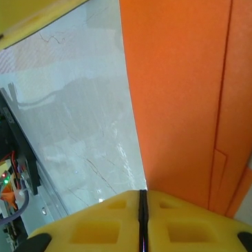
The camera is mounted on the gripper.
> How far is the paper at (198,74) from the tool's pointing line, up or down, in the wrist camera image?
up 5.0 centimeters
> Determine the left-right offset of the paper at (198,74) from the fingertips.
right 1.2 centimeters
